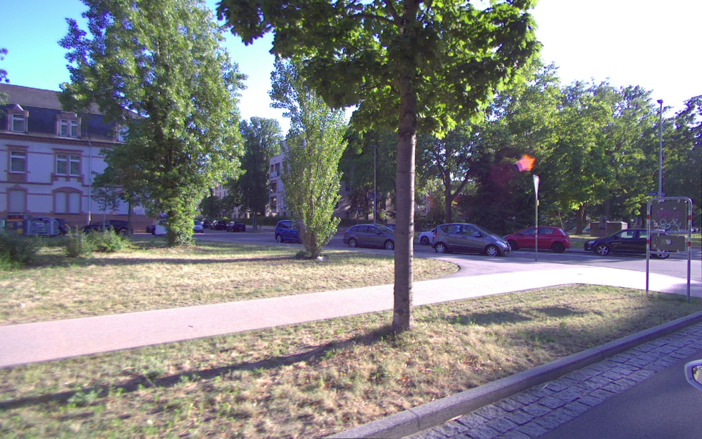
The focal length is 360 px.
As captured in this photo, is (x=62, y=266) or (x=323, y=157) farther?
(x=323, y=157)

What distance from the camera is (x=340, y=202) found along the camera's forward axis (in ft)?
196

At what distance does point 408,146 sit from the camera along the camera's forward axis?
4.33 metres

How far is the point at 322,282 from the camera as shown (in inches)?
336

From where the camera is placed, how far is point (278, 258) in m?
11.5

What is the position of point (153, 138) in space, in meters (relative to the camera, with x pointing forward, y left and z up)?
(13.72, 7.64, 3.08)

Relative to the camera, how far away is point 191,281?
25.3 ft

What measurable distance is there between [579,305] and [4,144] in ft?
159

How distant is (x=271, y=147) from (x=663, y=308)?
69.6 m

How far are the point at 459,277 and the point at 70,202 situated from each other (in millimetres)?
42895

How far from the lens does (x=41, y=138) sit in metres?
36.2

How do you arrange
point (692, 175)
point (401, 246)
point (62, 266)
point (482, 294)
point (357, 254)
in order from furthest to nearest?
point (692, 175) → point (357, 254) → point (62, 266) → point (482, 294) → point (401, 246)

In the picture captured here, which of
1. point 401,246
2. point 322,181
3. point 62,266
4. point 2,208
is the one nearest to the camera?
point 401,246

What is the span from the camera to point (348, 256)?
41.9 feet

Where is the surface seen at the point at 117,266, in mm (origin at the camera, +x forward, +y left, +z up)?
(9043, 5940, -1062)

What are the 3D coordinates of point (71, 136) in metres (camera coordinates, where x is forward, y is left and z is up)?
(37.35, 29.25, 8.58)

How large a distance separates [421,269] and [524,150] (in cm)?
2546

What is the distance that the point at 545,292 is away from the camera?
8095 mm

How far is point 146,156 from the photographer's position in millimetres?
14138

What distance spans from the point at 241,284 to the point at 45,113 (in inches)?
1668

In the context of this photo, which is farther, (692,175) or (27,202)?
(27,202)

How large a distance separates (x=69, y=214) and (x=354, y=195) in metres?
36.0

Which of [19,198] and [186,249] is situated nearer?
[186,249]
